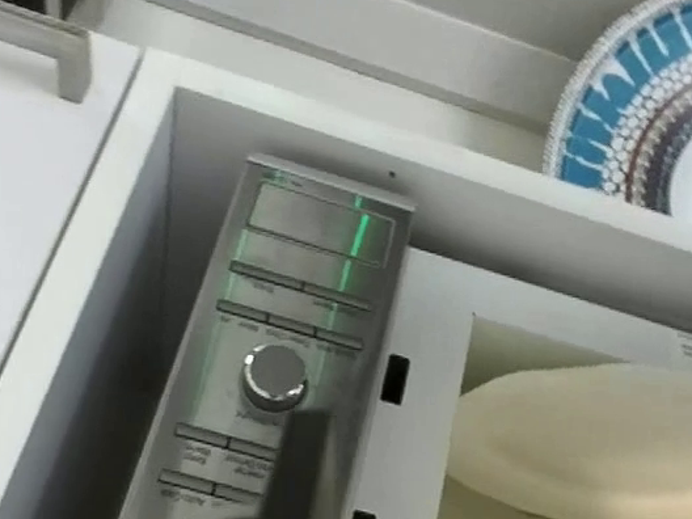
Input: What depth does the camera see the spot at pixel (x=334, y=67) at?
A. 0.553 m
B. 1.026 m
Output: B.
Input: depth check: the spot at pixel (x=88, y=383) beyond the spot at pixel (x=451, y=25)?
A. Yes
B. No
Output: B.
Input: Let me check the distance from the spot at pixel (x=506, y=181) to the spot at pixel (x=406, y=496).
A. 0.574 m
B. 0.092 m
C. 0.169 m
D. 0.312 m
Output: C.
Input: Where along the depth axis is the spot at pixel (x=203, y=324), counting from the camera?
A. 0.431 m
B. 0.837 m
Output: A.
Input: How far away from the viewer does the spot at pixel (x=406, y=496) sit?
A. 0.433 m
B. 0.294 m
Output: A.
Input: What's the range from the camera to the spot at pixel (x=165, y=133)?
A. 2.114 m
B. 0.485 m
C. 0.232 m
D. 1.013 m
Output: B.
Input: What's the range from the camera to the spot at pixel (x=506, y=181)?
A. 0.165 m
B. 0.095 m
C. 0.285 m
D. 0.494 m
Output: D.
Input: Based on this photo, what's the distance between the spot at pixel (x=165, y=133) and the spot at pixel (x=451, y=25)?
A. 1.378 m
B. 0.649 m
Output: B.
